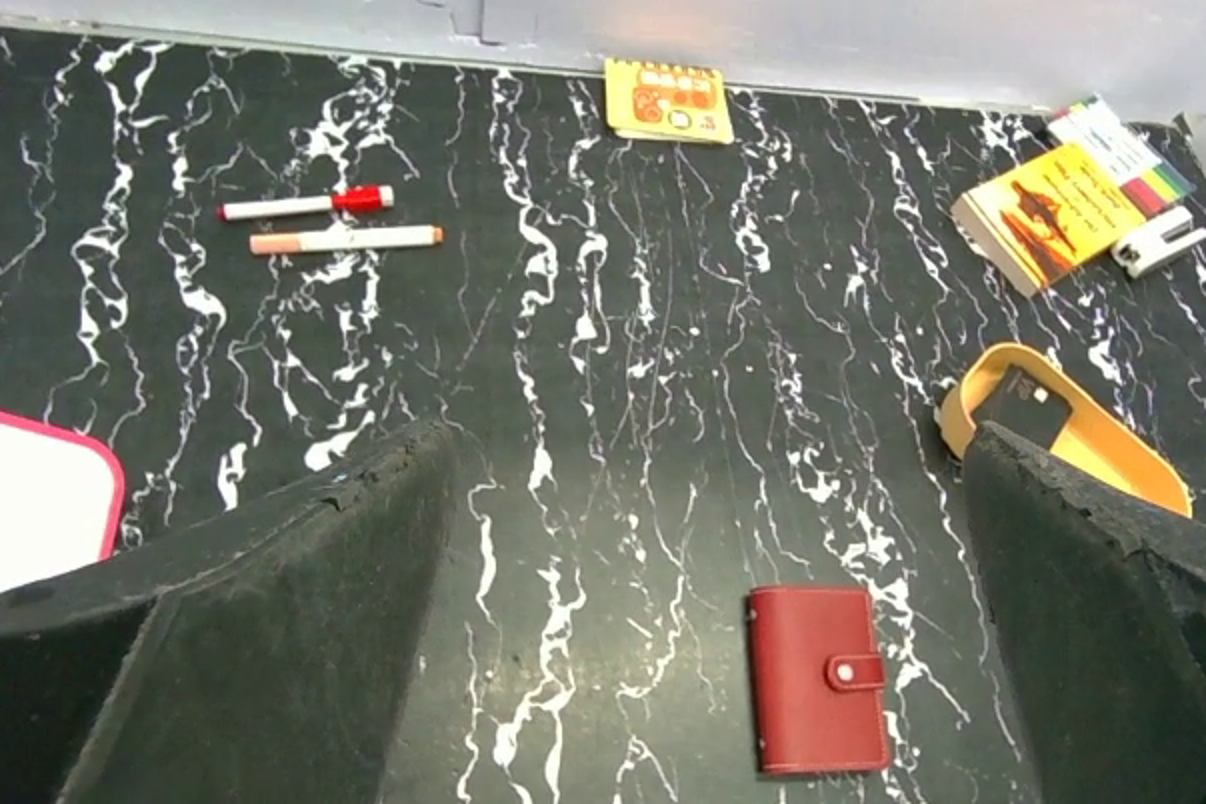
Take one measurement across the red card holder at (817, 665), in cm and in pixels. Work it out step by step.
Real size: about 8.1 cm
Edges: (752, 682), (884, 675)
Size in pixels = sqrt((884 - 752)^2 + (682 - 675)^2) = 132 px
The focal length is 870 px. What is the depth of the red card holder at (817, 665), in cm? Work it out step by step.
Depth = focal length * real size / size in pixels = 870 * 8.1 / 132 = 53.4 cm
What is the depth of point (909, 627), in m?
0.564
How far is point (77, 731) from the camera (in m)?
0.061
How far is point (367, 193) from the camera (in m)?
0.606
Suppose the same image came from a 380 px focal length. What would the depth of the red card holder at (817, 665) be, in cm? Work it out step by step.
Depth = focal length * real size / size in pixels = 380 * 8.1 / 132 = 23.3 cm
